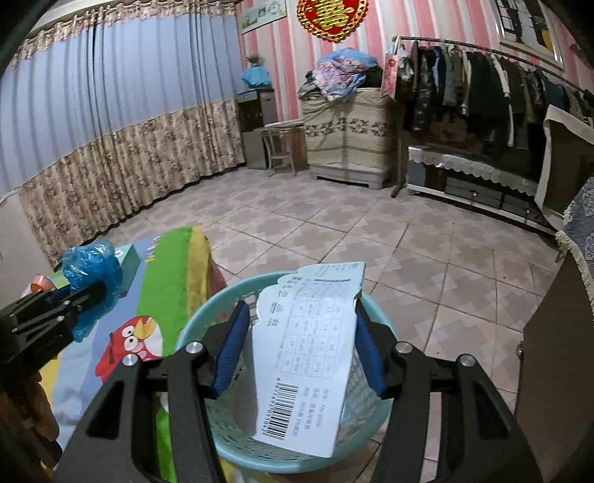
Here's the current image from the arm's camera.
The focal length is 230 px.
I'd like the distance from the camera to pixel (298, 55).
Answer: About 1.923 m.
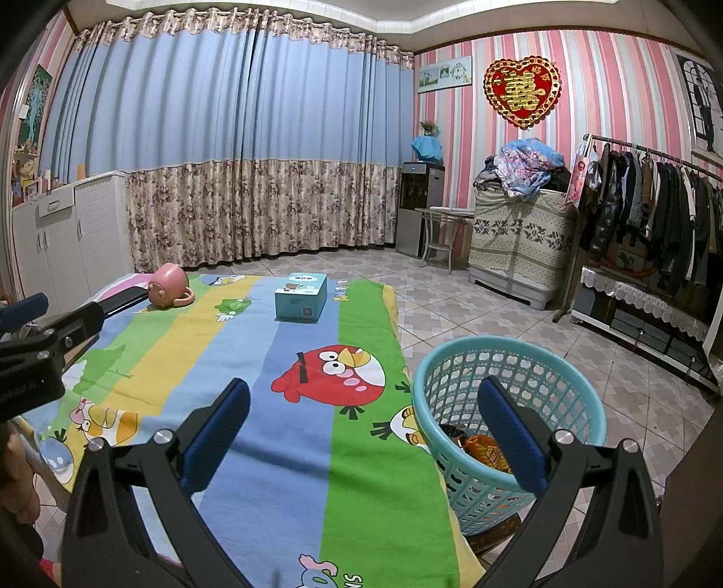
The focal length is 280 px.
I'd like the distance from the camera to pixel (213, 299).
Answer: About 0.490 m.
